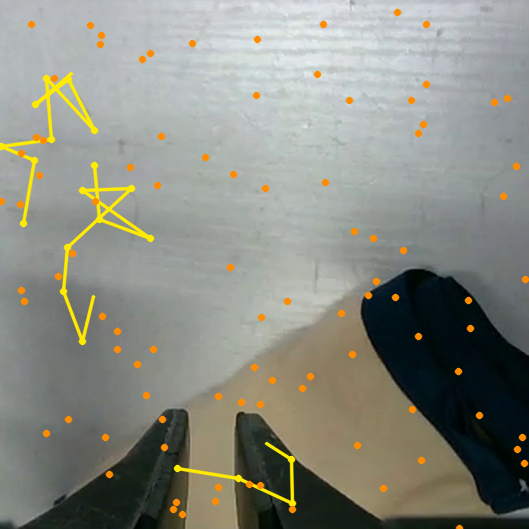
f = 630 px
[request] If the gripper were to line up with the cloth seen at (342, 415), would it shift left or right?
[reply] From what I can see, right.
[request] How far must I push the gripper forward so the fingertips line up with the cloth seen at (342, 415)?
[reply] Around 3.6 cm to go.
